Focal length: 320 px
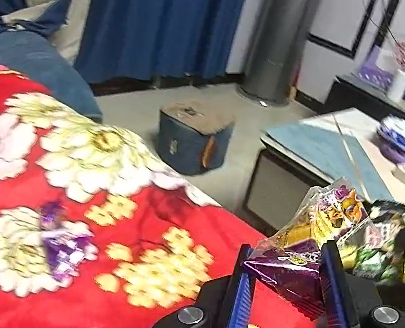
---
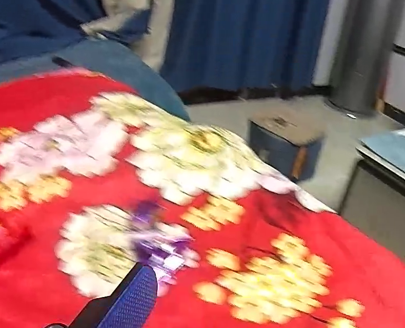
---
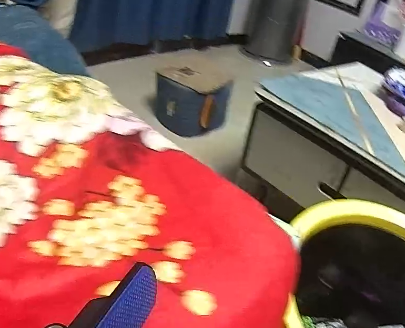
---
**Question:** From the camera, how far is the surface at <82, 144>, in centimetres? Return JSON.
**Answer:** {"value_cm": 28.5}

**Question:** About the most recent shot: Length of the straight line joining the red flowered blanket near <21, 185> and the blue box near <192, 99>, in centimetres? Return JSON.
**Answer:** {"value_cm": 106.0}

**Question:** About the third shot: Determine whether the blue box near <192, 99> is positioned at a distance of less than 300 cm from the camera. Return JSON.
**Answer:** {"value": true}

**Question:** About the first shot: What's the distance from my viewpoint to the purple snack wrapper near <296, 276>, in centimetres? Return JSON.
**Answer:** {"value_cm": 10.6}

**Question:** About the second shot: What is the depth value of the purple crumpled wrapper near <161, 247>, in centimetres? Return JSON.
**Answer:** {"value_cm": 25.3}

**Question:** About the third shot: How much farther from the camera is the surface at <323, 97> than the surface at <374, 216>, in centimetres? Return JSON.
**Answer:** {"value_cm": 48.9}

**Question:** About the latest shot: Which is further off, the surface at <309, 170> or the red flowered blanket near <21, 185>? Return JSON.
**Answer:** {"value": "surface at <309, 170>"}

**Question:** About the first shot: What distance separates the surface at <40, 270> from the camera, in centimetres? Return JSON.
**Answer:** {"value_cm": 23.6}

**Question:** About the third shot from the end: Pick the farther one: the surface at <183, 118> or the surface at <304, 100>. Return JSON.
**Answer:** {"value": "surface at <304, 100>"}

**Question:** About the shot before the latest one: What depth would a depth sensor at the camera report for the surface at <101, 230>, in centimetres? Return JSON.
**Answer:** {"value_cm": 26.3}

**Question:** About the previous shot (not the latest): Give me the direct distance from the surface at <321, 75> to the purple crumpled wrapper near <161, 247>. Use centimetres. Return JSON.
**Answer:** {"value_cm": 239.0}

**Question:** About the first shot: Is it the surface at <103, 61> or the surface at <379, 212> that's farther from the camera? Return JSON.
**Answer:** {"value": "surface at <103, 61>"}

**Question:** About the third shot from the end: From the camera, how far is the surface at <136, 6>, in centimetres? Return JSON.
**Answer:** {"value_cm": 171.1}

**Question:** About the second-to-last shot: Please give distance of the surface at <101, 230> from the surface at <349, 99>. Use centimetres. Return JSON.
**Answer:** {"value_cm": 229.0}

